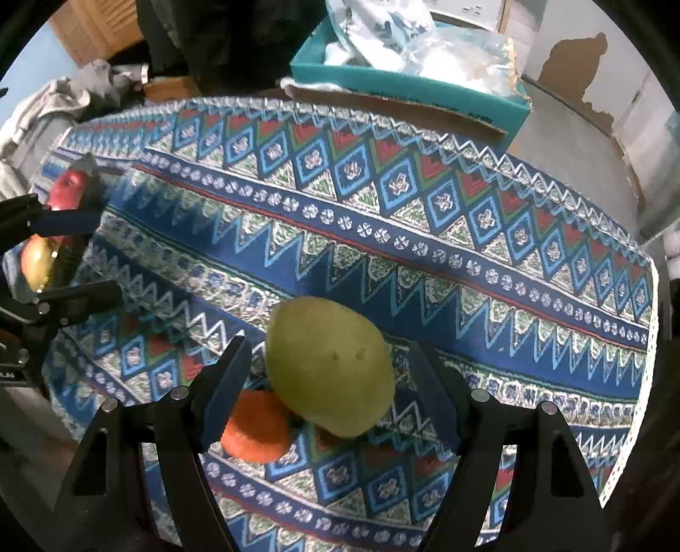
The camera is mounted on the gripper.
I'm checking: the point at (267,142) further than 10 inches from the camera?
no

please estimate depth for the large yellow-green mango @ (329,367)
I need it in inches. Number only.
4.1

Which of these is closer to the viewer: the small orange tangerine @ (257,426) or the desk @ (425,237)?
small orange tangerine

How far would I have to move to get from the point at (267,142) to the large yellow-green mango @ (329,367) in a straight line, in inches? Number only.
7.5

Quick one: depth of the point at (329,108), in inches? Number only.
7.5

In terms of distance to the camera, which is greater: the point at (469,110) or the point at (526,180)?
point at (469,110)

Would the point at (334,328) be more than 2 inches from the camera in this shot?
yes

